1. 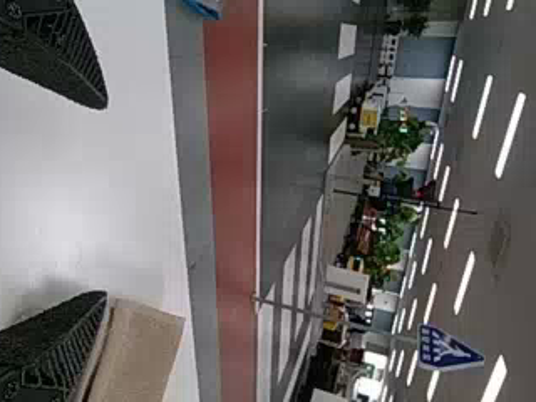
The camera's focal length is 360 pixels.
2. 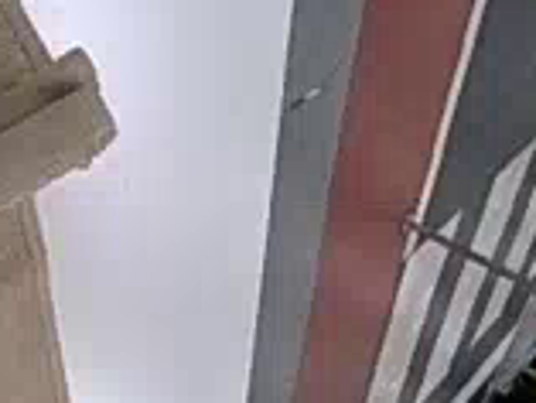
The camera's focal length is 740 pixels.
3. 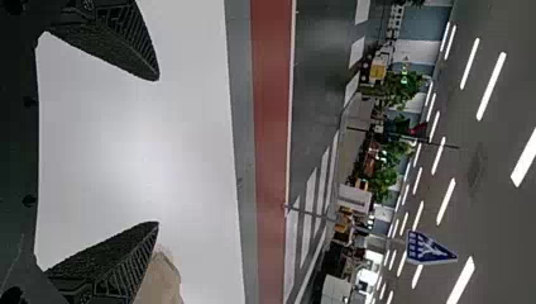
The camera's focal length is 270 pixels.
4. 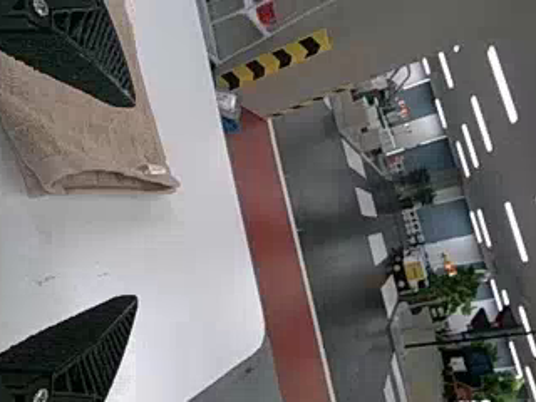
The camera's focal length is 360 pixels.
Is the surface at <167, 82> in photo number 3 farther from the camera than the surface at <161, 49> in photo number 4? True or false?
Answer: false
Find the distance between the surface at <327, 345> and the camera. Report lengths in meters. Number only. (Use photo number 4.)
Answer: 3.13
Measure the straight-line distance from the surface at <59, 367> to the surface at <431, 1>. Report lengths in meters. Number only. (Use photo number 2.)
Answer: 2.48
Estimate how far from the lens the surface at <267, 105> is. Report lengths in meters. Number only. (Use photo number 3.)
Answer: 2.58
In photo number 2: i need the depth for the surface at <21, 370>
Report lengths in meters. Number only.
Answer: 0.38
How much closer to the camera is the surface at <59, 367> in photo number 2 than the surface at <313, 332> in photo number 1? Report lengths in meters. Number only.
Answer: 7.86
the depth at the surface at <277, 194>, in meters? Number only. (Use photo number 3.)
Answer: 3.38
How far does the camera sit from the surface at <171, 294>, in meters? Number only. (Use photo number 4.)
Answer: 0.38
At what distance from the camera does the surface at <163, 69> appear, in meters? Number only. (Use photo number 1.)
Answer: 0.39
